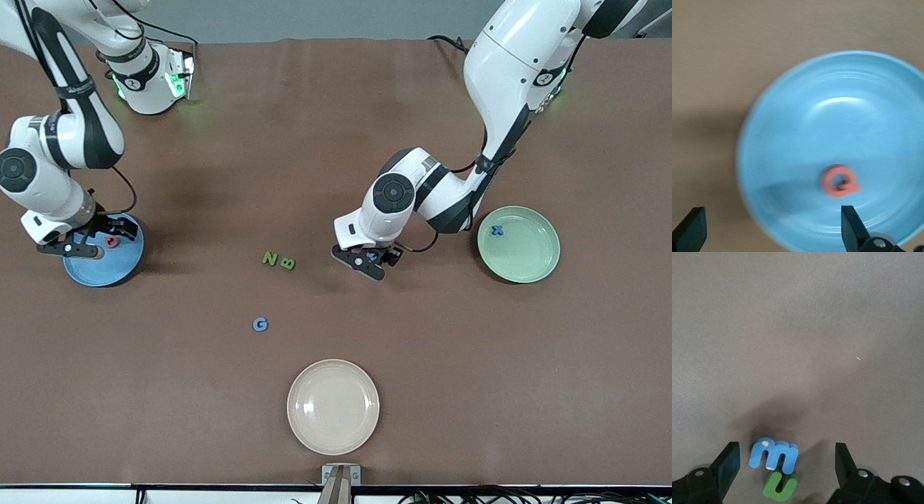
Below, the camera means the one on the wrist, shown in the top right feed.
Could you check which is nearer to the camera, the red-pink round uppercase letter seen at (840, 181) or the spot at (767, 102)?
the spot at (767, 102)

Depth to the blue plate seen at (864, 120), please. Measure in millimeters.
approx. 223 mm

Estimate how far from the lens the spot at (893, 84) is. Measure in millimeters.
approx. 211 mm

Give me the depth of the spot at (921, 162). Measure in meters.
approx. 0.229 m

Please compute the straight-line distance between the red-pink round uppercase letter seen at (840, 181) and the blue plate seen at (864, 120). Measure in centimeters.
approx. 6.5 cm

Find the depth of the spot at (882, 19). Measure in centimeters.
approx. 21.1 cm

